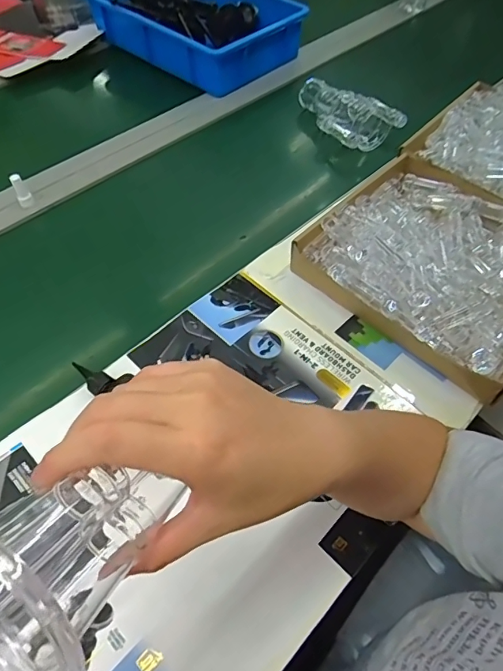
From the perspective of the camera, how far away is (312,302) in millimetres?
605

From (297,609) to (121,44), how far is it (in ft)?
3.654

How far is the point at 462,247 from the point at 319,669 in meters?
0.561

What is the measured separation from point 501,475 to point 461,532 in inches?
2.04

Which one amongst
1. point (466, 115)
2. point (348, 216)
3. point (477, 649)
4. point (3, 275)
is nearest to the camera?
point (477, 649)

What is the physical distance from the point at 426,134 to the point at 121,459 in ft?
2.632

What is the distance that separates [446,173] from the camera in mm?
651

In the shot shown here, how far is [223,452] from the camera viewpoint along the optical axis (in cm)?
20.9

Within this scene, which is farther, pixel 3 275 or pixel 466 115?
pixel 3 275

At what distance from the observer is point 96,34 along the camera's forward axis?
1021mm

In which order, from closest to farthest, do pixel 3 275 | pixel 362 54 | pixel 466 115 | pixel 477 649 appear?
pixel 477 649 < pixel 466 115 < pixel 3 275 < pixel 362 54

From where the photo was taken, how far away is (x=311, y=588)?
41.8cm

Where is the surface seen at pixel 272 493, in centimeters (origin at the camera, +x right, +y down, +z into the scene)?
(1.0, 7.6, 22.5)

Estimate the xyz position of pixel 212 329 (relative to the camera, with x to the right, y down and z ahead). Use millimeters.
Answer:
(-46, -8, 571)

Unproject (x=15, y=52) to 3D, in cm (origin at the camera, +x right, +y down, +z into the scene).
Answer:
(-49.4, -59.3, 97.9)

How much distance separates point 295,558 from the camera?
429mm

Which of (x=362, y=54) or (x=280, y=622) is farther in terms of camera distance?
(x=362, y=54)

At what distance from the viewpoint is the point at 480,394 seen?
1.616 feet

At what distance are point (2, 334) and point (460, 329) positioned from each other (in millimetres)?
862

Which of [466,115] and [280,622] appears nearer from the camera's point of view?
[280,622]

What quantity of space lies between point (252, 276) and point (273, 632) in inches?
15.74

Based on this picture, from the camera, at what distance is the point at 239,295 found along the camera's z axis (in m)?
0.610

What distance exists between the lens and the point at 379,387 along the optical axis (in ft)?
1.721
